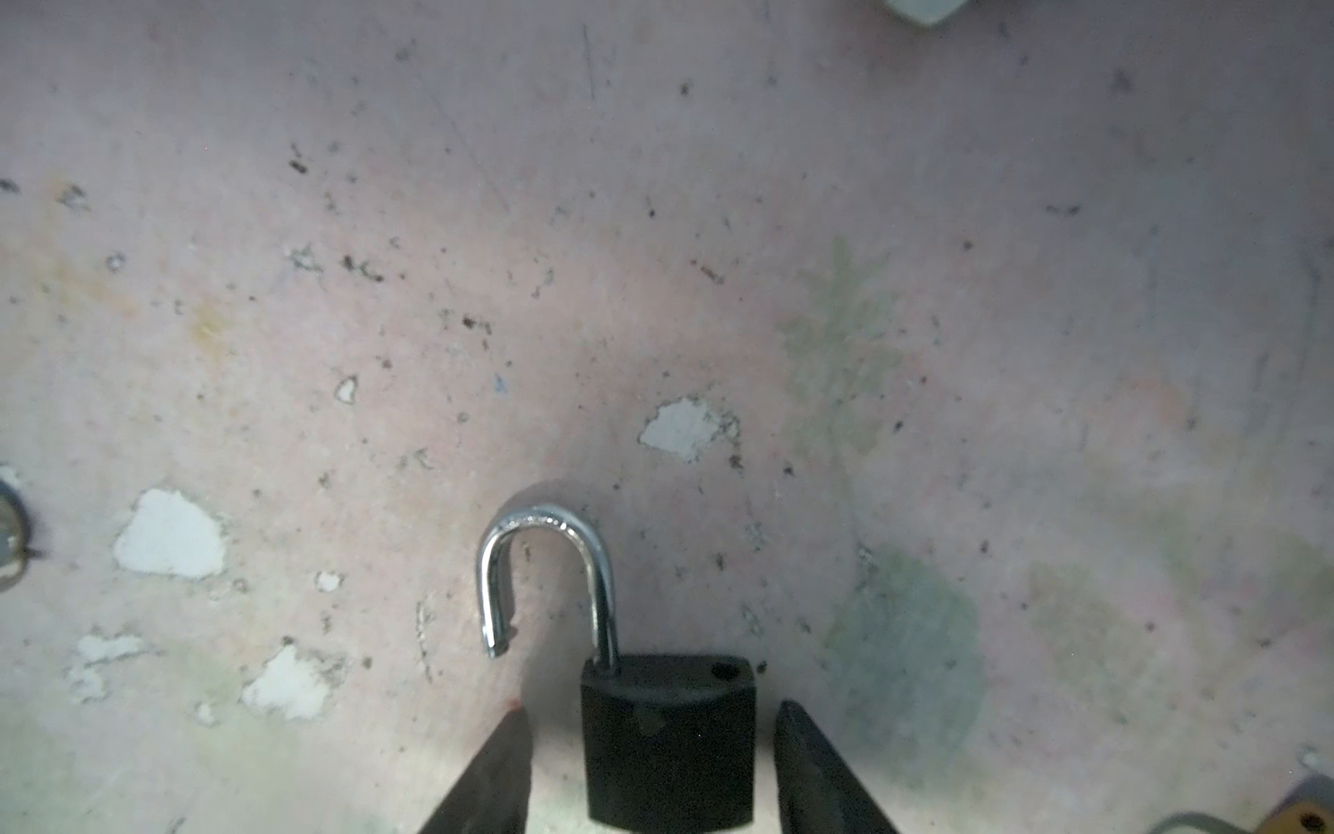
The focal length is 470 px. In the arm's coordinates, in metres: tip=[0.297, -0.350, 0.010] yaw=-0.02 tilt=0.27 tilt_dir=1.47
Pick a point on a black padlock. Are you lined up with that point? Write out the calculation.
Black padlock: at (668, 737)
Where the gripper would land: (644, 727)
Gap right in the image: about 0.004 m
Gap up in the image: about 0.007 m (as if seen from straight overhead; perspective puts the point's pixel below the landing spot)
Image right, in the arm's axes = (cos(yaw), sin(yaw)) = (cos(-0.02), sin(-0.02)) = (1.000, -0.020)
Image up, in the arm's axes = (-sin(yaw), cos(yaw)) = (0.020, 1.000)
Move = gap right * image right + gap up * image up = 0.004 * (1.000, -0.020) + 0.007 * (0.020, 1.000) = (0.004, 0.007) m
Goal = tip + move = (0.297, -0.350) + (0.004, 0.007) = (0.301, -0.343) m
Distance to move = sqrt(0.004^2 + 0.007^2) = 0.008 m
Lined up (within 0.02 m)? 0.008 < 0.02, so yes
